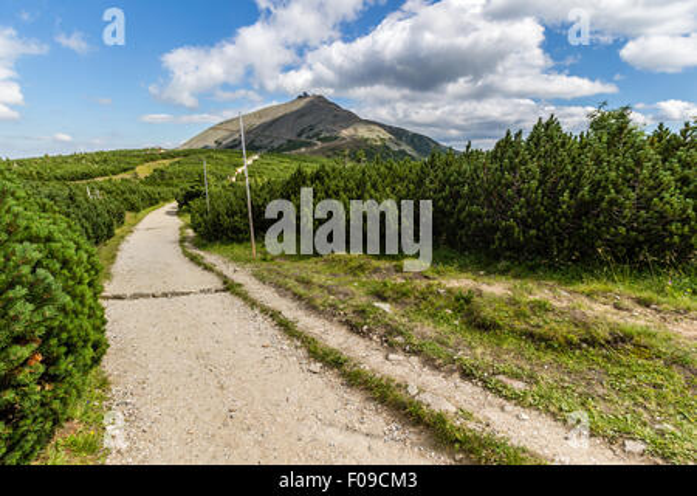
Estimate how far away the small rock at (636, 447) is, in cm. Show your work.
Opposite edges: (623, 446), (646, 448)
Actual span ≈ 26.2 cm
Apparent span = √((646 − 623)² + (448 − 446)²) = 23 px
Focal length ≈ 320 px
Distance from the camera = focal length × actual span ÷ apparent span = 320 × 26.2 ÷ 23 = 364.5 cm
